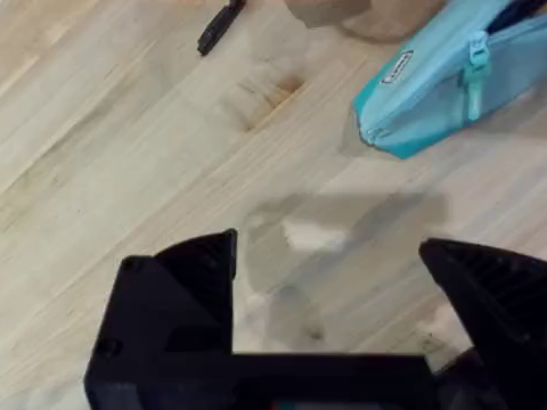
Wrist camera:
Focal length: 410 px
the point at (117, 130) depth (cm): 44.4
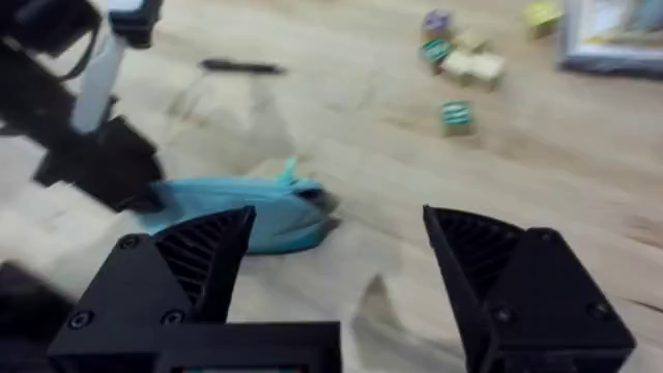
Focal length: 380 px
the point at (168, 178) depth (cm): 53.7
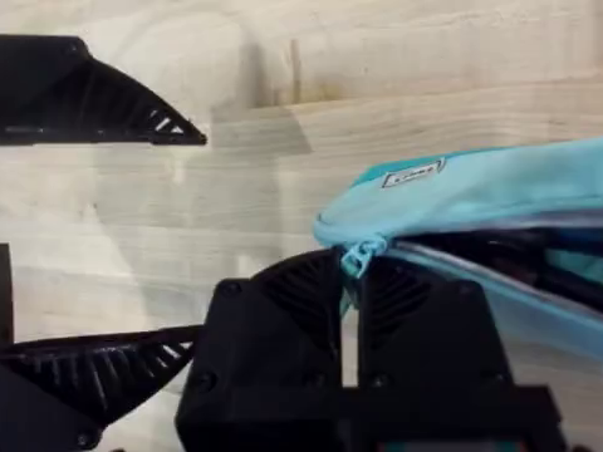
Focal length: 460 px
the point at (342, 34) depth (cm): 30.7
